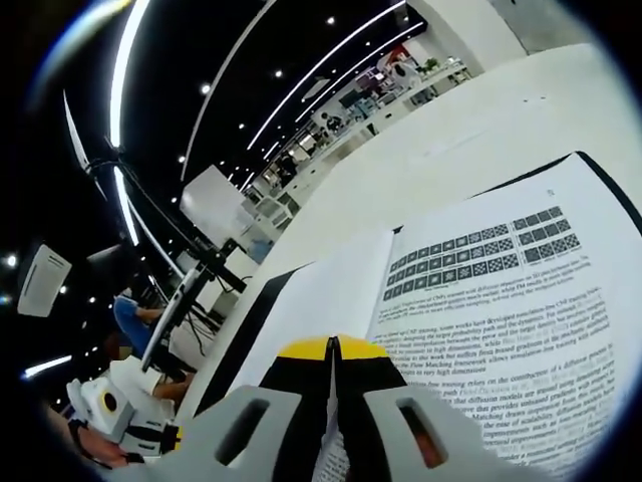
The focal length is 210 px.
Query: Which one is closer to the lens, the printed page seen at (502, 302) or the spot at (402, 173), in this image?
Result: The printed page seen at (502, 302)
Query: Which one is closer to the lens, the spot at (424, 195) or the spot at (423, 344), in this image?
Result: The spot at (423, 344)
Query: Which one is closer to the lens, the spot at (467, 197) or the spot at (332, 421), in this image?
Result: The spot at (332, 421)
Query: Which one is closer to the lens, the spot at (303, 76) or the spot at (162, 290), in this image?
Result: The spot at (162, 290)
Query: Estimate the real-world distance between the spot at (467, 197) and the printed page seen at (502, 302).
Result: 11.3 cm
